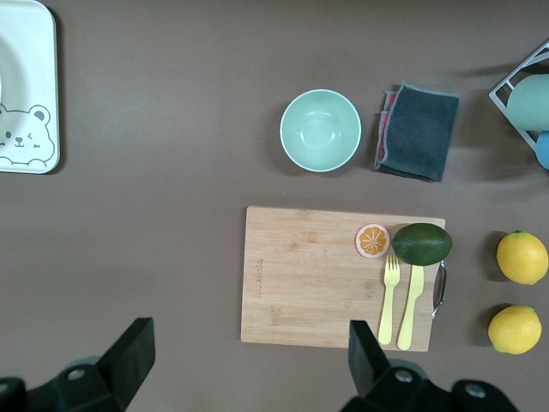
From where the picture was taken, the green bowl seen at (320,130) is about 20.8 inches away.
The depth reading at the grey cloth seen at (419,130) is 20.6 inches.
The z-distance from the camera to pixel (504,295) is 22.6 inches.
